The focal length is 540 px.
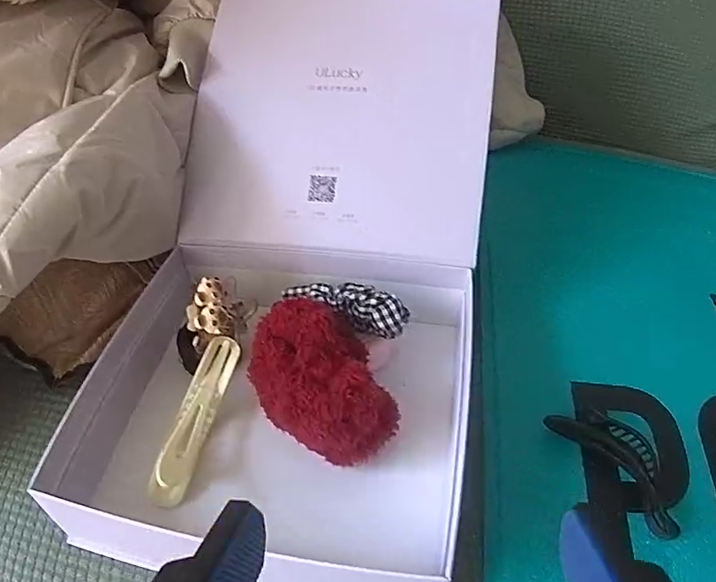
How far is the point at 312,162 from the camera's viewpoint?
382 mm

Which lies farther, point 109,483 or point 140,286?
point 140,286

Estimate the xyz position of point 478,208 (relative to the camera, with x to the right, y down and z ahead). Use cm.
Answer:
(8.1, -5.7, 36.5)

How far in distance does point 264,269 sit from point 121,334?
0.117 m

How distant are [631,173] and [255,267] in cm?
48.0

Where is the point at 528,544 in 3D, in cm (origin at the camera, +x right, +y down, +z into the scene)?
(9.2, 13.7, 26.2)

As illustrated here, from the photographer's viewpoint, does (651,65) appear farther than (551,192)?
Yes

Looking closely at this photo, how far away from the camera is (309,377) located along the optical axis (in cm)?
30.5

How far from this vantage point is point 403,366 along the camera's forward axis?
0.369 meters

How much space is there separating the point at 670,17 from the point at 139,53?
0.640 metres

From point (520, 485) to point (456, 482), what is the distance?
76 millimetres

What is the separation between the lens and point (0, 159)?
28.6cm

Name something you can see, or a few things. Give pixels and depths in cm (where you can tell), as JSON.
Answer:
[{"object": "dotted bow clip", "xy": [210, 312], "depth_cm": 33.6}, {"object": "teal mat", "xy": [642, 250], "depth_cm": 47.8}, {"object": "cream hair clip", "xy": [192, 427], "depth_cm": 31.5}, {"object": "open white box", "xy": [263, 568]}, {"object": "red fluffy scrunchie", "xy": [325, 391], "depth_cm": 29.3}, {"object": "checkered scrunchie", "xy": [360, 307], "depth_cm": 34.5}]

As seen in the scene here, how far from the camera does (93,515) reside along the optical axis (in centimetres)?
22.9

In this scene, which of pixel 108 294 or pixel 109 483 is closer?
pixel 109 483

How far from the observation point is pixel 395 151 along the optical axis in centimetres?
37.3

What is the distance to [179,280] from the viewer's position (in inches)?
15.72

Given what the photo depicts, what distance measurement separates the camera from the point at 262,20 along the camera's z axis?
1.287 feet
